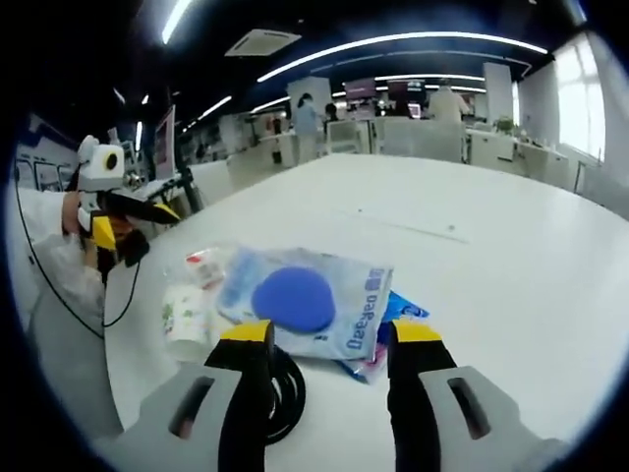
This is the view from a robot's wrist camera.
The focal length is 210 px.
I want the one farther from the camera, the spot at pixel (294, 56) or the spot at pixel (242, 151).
The spot at pixel (242, 151)

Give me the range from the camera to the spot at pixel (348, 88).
3.00 metres

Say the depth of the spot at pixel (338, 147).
2.82 metres

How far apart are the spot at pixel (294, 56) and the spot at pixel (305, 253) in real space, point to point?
5.01 metres

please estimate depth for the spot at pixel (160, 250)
0.44 metres

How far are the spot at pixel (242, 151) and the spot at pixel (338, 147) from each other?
3.11 metres

